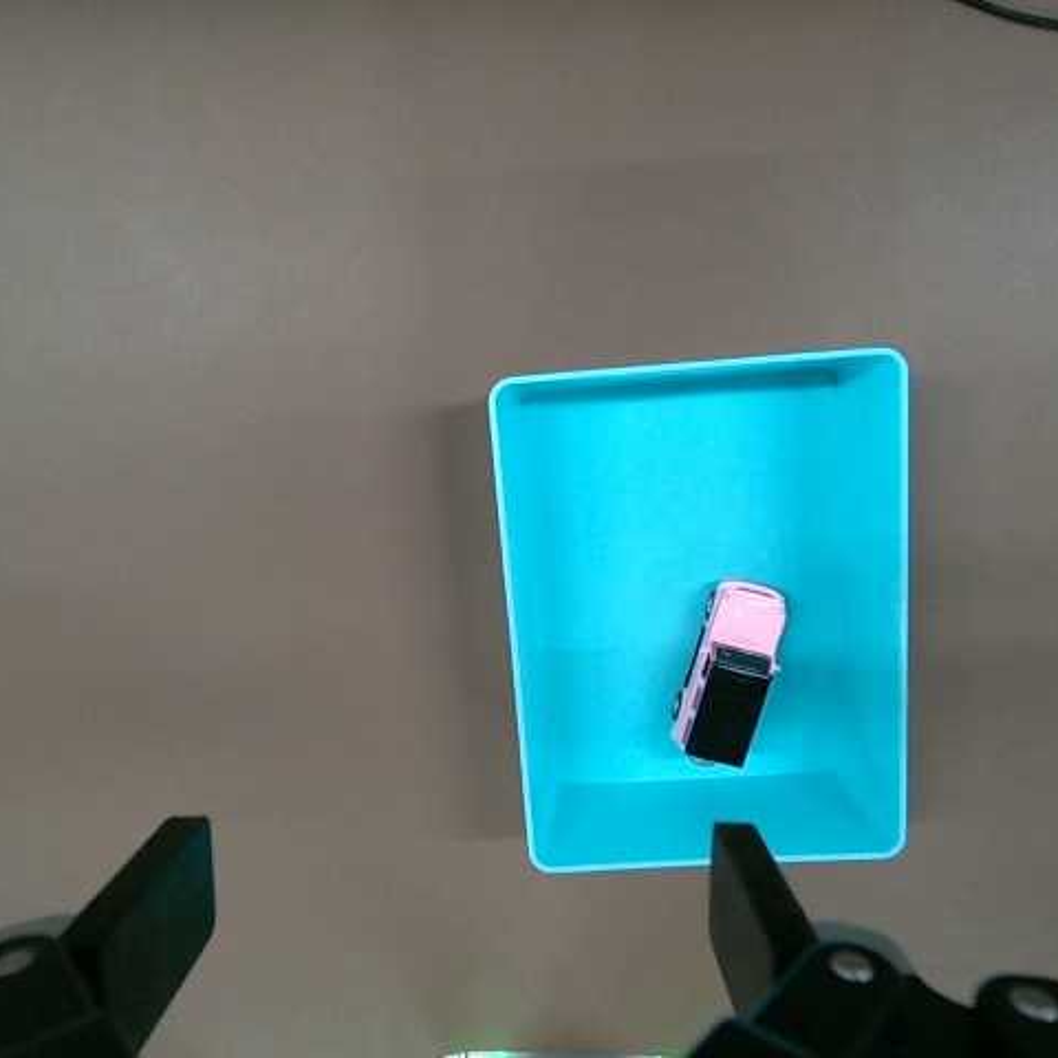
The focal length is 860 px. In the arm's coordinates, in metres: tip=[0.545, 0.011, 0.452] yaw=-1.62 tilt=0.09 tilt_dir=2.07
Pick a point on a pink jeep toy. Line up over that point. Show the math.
Pink jeep toy: pixel (719, 704)
Where the gripper would land: (551, 513)
Offset right in the image ~ 0.113 m
Offset up in the image ~ -0.123 m
Image right, in the arm's axes = (cos(yaw), sin(yaw)) = (cos(-1.62), sin(-1.62)) = (-0.049, -0.999)
Image up, in the arm's axes = (-sin(yaw), cos(yaw)) = (0.999, -0.049)
Move = offset right * image right + offset up * image up = 0.113 * (-0.049, -0.999) + (-0.123) * (0.999, -0.049) = (-0.128, -0.107) m
Target = tip + move = (0.545, 0.011) + (-0.128, -0.107) = (0.417, -0.096) m
Length of the move = sqrt((-0.128)**2 + (-0.107)**2) = 0.167 m
Lined up already (within 0.02 m)? 0.167 >= 0.02, so no
